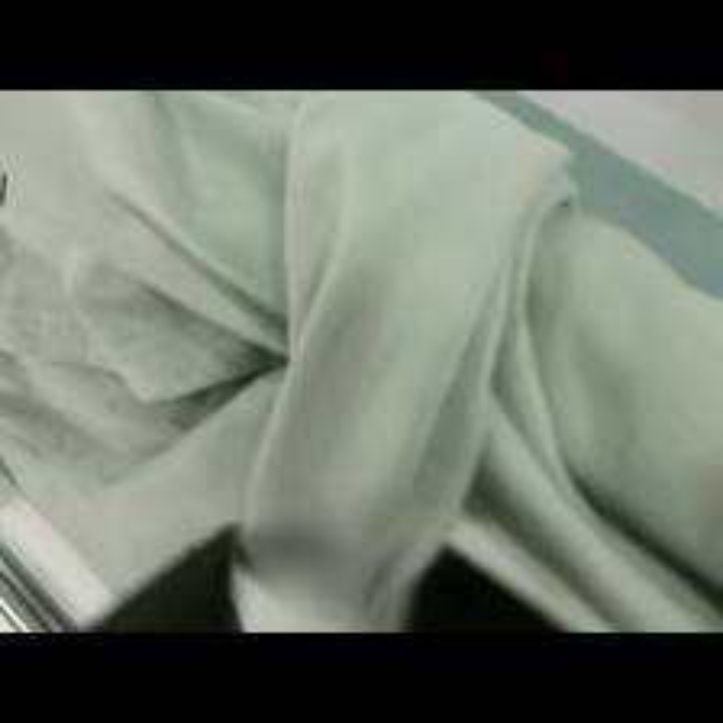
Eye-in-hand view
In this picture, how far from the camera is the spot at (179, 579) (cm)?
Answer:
About 15.4 cm.
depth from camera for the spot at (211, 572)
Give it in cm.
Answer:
About 15.9 cm.
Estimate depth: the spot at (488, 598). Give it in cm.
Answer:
About 14.5 cm.
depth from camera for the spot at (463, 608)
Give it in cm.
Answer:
About 14.4 cm.
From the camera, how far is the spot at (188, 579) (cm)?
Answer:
About 15.4 cm.
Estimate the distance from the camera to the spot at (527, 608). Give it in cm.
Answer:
About 14.2 cm.
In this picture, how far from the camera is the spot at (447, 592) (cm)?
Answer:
About 15.2 cm.
